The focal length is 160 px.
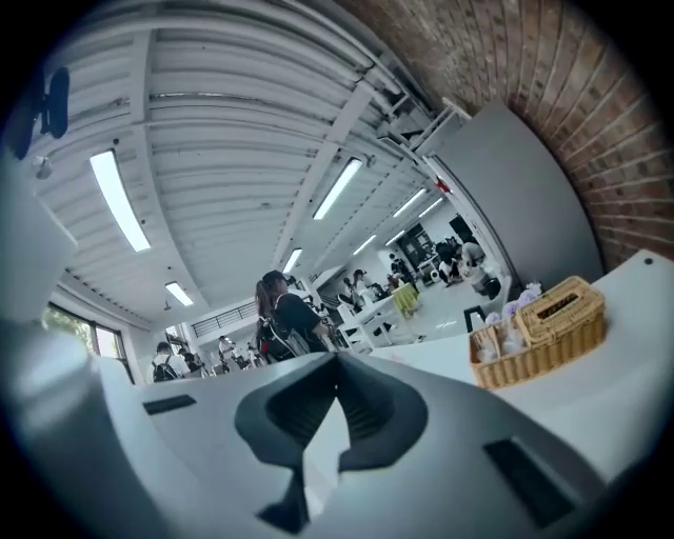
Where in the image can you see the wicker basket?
(540, 331)

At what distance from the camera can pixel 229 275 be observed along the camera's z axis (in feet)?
11.094

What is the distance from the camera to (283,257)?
4.143 metres

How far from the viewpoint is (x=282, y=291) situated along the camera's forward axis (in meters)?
1.152

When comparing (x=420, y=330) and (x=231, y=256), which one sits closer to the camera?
(x=420, y=330)

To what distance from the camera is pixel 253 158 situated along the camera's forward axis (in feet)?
4.876

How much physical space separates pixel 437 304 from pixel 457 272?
4.280ft

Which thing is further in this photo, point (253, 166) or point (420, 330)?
point (420, 330)

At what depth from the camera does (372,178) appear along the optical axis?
306.8cm

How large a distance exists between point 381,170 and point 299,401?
372.6 cm

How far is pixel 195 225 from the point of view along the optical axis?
68.47 inches

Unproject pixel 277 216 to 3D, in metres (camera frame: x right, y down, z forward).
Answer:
(-1.083, -1.003, 2.668)

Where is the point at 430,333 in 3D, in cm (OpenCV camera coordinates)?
(139.7, 92.5, 214.6)

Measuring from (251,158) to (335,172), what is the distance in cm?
137.7

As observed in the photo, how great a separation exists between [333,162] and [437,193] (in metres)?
3.190

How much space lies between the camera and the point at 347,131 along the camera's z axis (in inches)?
61.08

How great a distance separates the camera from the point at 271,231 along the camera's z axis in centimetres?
294.6

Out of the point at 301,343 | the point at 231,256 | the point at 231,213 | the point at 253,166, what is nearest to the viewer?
the point at 301,343
